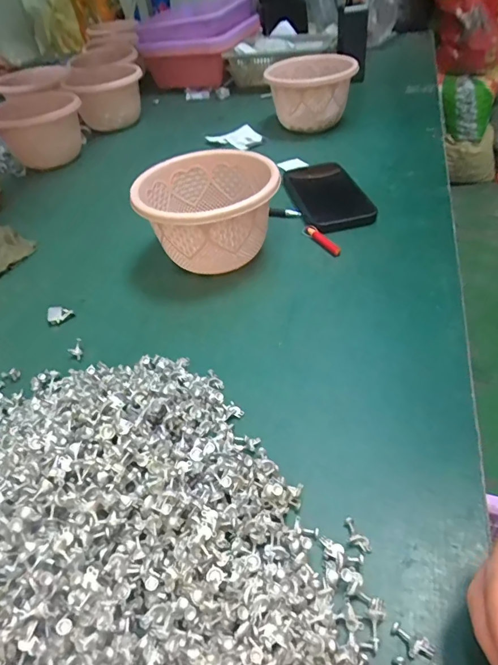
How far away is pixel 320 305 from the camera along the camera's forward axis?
1.336 ft

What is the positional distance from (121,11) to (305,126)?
6.418ft

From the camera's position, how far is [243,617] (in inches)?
8.30

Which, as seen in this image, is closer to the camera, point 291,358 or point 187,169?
point 291,358

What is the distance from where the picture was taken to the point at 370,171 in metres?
0.604

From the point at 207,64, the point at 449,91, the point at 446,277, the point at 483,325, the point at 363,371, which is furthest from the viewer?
the point at 449,91

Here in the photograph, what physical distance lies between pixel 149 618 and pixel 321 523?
0.109 metres

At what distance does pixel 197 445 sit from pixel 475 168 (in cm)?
222.3

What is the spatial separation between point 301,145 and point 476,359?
87.2 cm

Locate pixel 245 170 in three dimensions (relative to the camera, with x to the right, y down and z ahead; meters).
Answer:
(-0.003, -0.178, 0.474)

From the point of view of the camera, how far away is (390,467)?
0.942ft

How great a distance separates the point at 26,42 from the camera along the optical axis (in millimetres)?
2081

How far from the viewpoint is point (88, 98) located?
2.513ft

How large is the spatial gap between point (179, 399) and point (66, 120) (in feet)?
1.975

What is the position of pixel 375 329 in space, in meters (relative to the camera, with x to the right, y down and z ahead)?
(0.112, -0.002, 0.379)

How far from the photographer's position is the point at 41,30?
6.862ft

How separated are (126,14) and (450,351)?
2.443 m

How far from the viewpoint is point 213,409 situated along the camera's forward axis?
1.063ft

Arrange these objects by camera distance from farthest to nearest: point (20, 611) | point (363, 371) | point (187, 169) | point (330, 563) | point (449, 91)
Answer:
point (449, 91), point (187, 169), point (363, 371), point (330, 563), point (20, 611)

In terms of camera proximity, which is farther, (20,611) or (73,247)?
(73,247)

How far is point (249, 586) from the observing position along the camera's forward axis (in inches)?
8.61

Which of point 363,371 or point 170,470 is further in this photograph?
point 363,371

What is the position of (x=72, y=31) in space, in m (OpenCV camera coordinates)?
(-0.816, -1.392, 1.989)
